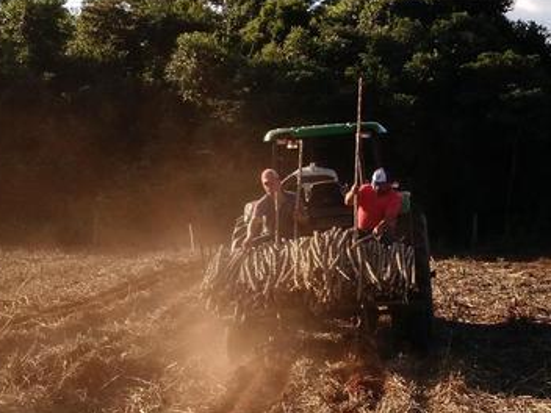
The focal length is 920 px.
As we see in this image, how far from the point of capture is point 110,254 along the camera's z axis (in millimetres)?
20811

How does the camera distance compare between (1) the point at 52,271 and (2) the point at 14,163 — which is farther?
(2) the point at 14,163

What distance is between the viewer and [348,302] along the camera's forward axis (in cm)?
789

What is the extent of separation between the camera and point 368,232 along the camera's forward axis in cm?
822

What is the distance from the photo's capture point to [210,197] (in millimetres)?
24312

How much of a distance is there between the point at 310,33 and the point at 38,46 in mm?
7584

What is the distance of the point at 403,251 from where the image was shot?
25.7ft

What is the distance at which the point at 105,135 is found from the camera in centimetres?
2581

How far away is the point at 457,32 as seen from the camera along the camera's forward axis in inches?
990

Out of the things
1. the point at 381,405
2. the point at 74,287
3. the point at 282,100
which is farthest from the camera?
the point at 282,100

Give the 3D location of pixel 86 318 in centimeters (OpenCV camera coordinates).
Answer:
(-224, 135, 1114)

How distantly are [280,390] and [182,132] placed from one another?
1797 centimetres

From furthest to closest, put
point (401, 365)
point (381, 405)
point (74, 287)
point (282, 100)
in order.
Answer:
1. point (282, 100)
2. point (74, 287)
3. point (401, 365)
4. point (381, 405)

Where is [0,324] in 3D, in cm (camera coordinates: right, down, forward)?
(-305, 134, 1048)

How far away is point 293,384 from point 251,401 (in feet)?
2.10

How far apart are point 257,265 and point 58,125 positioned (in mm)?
18596

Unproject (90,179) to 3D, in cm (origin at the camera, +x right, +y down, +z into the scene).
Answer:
(-502, -72, 2567)

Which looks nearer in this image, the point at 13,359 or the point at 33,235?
the point at 13,359

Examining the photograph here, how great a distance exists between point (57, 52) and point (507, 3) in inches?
522

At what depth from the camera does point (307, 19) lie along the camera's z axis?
92.0 ft

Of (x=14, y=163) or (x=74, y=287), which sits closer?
(x=74, y=287)

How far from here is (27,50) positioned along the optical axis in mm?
26114

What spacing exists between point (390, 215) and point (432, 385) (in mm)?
1751
